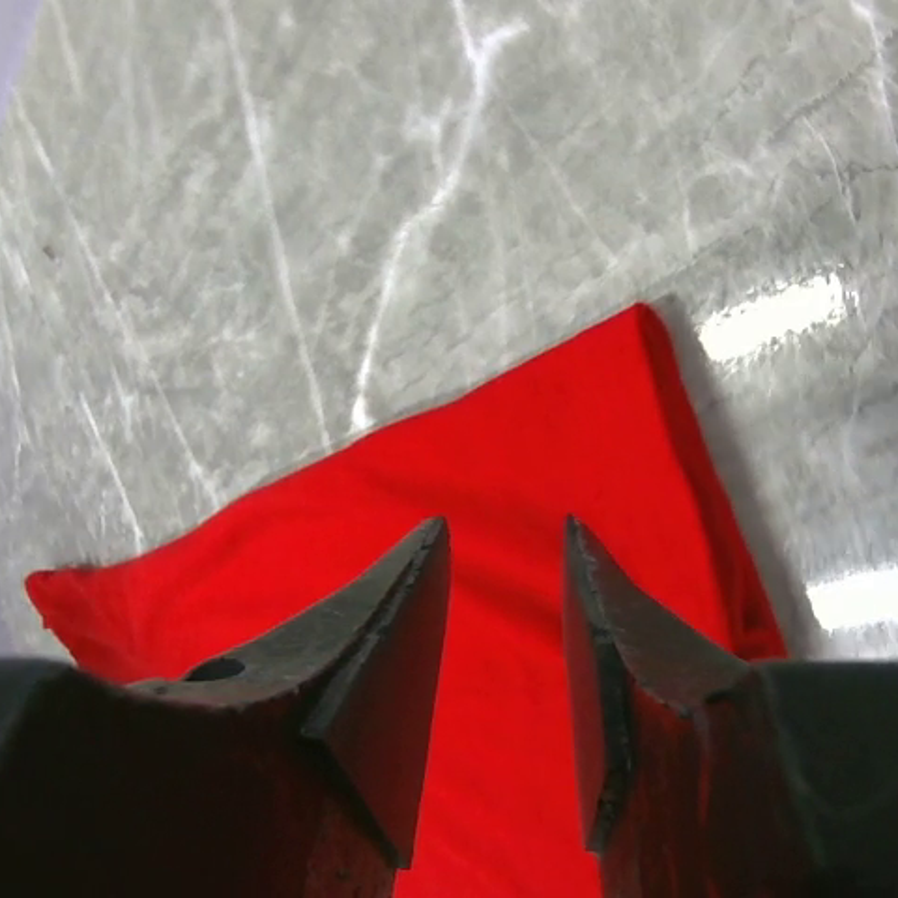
Query: How far does the arm still need to advance before the fingertips are even with the red cloth at [586, 431]?
Result: That'd be 5.6 cm.
Query: In image terms, is the red cloth at [586, 431] left of the end effector? (yes/no)
Result: No.
